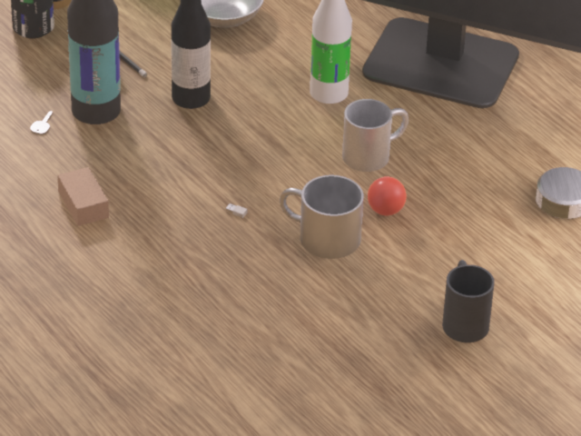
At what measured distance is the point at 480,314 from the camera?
129.51 inches

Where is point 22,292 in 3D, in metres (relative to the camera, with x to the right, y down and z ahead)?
(-0.377, 0.105, 3.372)

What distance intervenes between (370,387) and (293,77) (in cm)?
68.3

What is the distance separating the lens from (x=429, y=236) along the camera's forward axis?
3483 mm

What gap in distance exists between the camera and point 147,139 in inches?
143.00

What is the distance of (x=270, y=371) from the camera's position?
10.722ft

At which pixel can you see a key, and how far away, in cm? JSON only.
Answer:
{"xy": [41, 125], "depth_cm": 364.4}

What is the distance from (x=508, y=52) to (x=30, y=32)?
2.490 feet

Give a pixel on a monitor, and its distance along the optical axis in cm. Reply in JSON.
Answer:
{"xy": [461, 54], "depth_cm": 378.4}

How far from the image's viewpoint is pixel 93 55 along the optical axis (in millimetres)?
3568

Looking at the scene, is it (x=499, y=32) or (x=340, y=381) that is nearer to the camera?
(x=340, y=381)

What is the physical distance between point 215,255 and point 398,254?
264mm

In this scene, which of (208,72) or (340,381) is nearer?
(340,381)

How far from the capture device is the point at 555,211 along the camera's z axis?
350.9cm

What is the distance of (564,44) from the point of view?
144.66 inches

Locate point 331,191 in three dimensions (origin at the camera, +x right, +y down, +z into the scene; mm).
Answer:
(60, -39, 3470)

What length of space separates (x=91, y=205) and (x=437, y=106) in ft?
1.937

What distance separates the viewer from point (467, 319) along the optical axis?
329.0cm

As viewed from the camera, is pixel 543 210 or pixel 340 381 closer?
pixel 340 381
